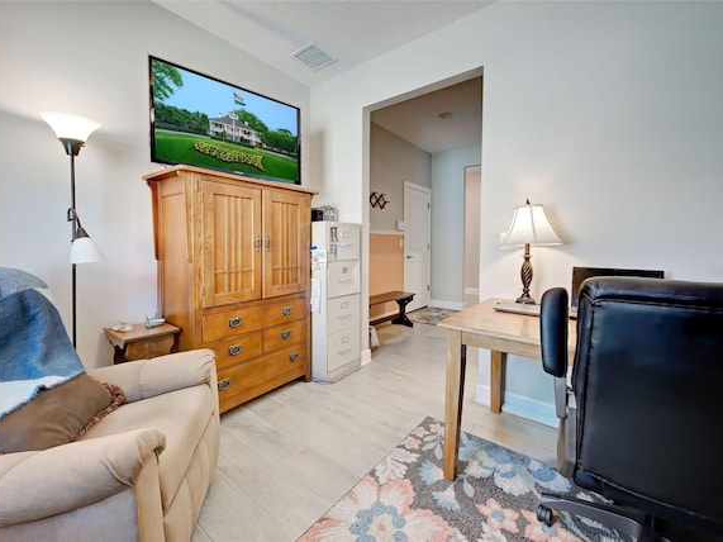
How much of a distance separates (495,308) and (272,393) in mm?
1687

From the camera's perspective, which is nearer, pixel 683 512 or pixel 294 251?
pixel 683 512

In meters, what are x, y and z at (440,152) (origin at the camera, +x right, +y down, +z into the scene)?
(1.33, -2.04, 5.37)

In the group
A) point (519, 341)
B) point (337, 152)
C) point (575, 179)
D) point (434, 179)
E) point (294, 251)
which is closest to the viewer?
point (519, 341)

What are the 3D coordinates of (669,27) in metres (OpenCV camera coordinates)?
(1.56, -1.24, 1.63)

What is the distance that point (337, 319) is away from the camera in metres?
2.58

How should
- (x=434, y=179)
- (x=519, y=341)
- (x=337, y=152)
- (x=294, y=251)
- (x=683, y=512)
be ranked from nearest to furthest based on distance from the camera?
1. (x=683, y=512)
2. (x=519, y=341)
3. (x=294, y=251)
4. (x=337, y=152)
5. (x=434, y=179)

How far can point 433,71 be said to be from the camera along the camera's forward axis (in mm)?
2395

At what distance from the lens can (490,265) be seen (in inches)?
87.1

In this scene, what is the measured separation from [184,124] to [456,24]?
6.81 ft

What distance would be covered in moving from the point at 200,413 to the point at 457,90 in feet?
11.8

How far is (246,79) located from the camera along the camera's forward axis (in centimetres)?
258

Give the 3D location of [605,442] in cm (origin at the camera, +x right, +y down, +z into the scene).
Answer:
(68, 48, 89)

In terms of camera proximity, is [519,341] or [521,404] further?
[521,404]

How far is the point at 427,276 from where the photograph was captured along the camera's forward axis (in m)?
5.49

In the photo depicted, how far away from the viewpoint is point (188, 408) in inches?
46.9

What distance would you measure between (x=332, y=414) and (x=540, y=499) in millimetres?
1181

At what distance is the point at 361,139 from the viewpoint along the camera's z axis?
110 inches

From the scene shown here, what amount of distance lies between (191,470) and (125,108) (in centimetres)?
214

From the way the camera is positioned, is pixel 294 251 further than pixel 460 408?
Yes

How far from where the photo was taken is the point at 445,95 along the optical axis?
11.1 feet

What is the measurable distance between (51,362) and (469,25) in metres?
3.02

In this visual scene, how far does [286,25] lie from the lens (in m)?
2.26
